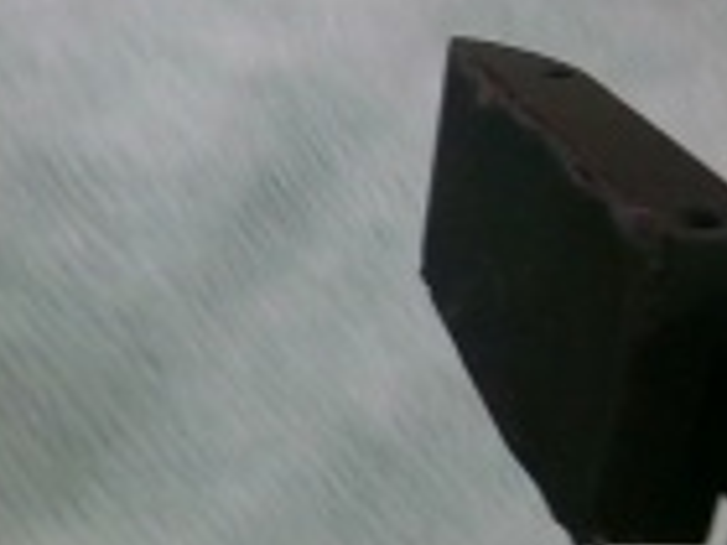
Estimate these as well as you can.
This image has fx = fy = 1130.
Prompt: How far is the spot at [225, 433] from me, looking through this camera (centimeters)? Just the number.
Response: 14.2

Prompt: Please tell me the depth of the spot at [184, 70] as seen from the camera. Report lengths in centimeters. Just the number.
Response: 16.4

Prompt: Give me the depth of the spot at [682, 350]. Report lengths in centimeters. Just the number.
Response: 8.4

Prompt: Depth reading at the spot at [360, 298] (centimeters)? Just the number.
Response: 15.7

